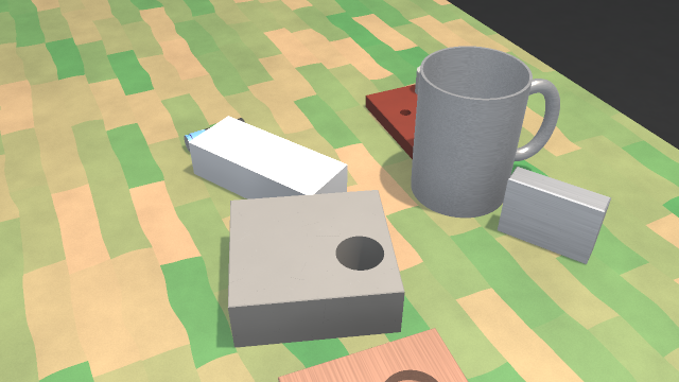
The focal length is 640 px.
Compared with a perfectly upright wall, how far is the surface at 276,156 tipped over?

90 degrees

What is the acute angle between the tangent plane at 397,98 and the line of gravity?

90 degrees

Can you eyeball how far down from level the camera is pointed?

39 degrees

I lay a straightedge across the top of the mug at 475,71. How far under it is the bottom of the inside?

0.095 metres

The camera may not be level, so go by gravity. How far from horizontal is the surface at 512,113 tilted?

90 degrees

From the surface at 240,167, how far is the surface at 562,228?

0.222 metres

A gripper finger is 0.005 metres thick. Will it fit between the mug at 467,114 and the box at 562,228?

yes

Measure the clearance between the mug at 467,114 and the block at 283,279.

0.043 metres

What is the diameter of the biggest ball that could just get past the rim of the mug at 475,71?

0.069 metres

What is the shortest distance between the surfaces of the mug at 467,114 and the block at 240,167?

0.049 metres

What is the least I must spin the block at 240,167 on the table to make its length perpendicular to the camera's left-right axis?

56 degrees

